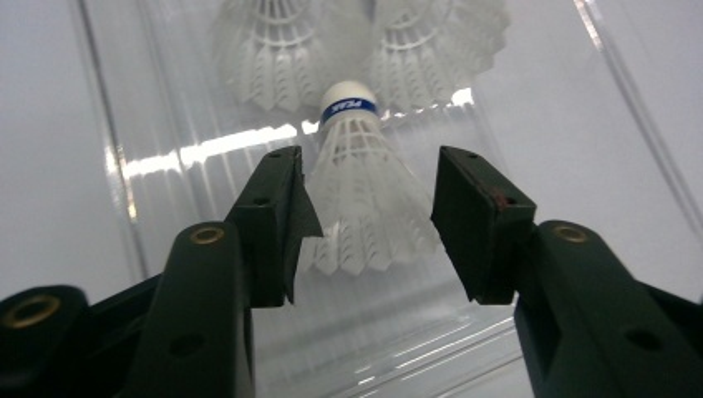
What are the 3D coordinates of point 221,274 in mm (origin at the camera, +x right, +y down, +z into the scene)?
(-24, 14, 66)

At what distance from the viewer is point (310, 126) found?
0.577 ft

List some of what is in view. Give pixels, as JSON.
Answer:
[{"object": "clear tray", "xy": [164, 156]}]

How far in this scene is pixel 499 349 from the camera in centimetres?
16.9

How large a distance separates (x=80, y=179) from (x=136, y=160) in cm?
2.4

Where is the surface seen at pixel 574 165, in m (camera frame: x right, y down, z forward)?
(0.123, -0.019, 0.198)

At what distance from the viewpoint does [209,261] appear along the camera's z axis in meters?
0.07

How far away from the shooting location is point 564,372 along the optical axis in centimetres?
6.1

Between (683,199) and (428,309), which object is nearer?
(428,309)

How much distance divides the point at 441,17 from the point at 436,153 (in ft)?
0.22

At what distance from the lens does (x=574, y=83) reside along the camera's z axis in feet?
0.69

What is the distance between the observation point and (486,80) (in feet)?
0.65

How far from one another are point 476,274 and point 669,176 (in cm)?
19.4

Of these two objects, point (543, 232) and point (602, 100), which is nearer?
point (543, 232)

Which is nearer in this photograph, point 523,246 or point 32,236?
point 523,246

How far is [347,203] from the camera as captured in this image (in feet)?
0.46

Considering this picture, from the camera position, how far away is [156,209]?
0.16m

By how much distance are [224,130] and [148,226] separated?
2.13 inches
